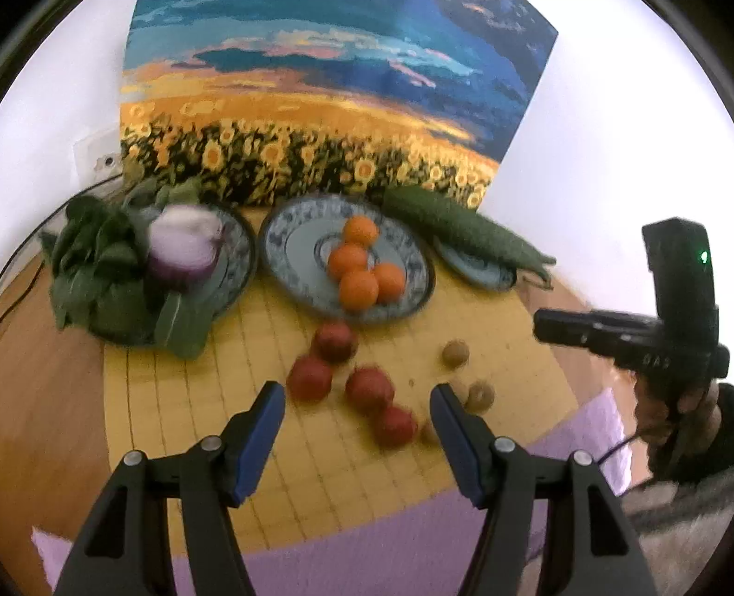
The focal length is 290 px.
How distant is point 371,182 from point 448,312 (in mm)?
182

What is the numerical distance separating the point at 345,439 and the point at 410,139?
32.2cm

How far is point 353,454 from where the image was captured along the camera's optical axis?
0.560ft

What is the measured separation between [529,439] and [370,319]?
0.199 meters

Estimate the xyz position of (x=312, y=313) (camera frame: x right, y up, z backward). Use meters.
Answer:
(-0.044, -0.013, -0.231)

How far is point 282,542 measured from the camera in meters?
0.117

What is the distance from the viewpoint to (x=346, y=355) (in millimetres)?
194

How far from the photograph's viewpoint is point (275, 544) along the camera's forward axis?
0.115 meters

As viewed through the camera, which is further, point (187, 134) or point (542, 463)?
point (187, 134)

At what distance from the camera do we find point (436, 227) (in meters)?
0.319

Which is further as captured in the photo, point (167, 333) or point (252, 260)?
point (252, 260)

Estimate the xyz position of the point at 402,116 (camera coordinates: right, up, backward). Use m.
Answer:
(0.042, 0.209, -0.277)

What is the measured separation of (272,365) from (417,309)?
0.130m

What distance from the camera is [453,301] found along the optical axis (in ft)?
0.998

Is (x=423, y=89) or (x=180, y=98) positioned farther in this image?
(x=423, y=89)

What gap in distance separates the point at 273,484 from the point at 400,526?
8.8cm

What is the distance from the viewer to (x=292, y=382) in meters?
0.170

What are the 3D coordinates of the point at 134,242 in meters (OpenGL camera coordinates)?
(-0.137, 0.036, -0.125)

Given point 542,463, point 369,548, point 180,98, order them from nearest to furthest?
point 542,463 → point 369,548 → point 180,98

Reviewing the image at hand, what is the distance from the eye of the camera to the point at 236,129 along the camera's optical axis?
0.729 feet

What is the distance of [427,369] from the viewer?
23.5cm

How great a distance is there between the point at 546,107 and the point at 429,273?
0.345 metres

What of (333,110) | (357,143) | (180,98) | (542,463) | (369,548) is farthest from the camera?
(357,143)
